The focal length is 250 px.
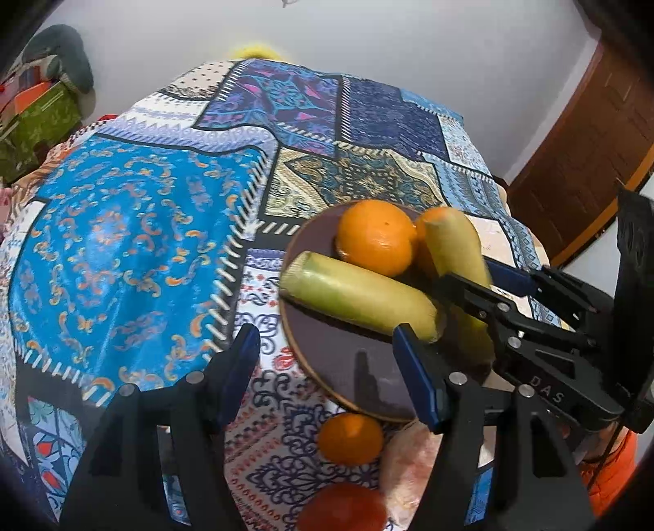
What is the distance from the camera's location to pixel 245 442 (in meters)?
0.116

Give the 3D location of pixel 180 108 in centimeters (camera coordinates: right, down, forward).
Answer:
(-19.9, -21.1, 24.9)

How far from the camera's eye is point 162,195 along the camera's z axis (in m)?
0.173

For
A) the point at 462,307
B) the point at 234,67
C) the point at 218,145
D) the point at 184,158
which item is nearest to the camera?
the point at 462,307

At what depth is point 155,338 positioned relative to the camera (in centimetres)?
13.3

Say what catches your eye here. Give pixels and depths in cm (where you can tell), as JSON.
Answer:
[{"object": "wooden door", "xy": [581, 155]}, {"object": "patchwork cloth", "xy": [135, 245], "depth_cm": 14.4}, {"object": "long yellow-green fruit", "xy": [356, 298], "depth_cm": 15.0}, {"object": "dark round plate", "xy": [327, 364], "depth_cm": 14.6}, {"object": "red fruit", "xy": [343, 511]}]

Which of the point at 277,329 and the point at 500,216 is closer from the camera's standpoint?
the point at 277,329

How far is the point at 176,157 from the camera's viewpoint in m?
0.209

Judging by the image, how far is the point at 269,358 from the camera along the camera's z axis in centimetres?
14.6

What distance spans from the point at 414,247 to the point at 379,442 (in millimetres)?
134

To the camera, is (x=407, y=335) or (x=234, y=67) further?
(x=234, y=67)

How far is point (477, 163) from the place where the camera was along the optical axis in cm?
40.2

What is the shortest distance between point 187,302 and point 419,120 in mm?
481

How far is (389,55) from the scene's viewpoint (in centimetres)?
88.6

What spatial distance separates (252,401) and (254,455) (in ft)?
0.117

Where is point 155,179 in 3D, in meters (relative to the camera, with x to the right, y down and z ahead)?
(-0.157, -0.076, 0.181)

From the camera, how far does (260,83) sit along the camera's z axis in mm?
302

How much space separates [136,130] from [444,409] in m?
0.365
